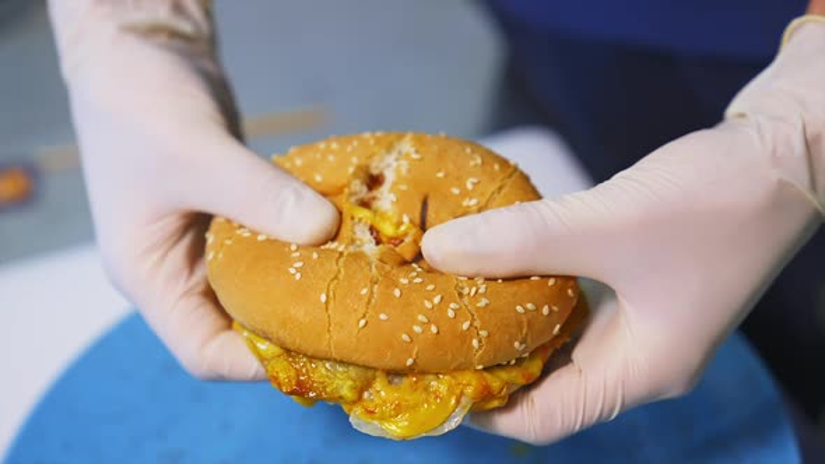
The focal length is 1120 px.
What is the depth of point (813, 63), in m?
0.394
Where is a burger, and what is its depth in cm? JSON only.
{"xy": [390, 290], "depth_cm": 34.8}
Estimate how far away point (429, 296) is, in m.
0.349
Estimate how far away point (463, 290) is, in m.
0.354
